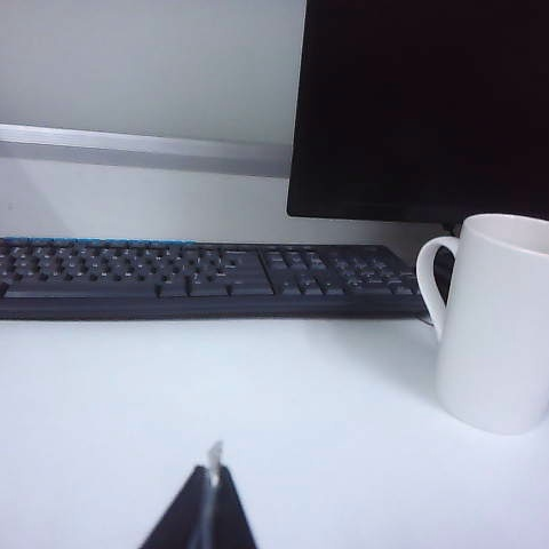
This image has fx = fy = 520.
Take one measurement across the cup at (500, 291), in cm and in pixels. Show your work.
Physical span ≈ 13.8 cm
Edges: (445, 408), (536, 219)
Span in pixels = √((536 - 445)² + (408 - 219)²) = 210 px
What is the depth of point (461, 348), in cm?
32.7
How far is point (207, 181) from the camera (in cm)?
61.0
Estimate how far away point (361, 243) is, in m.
0.66
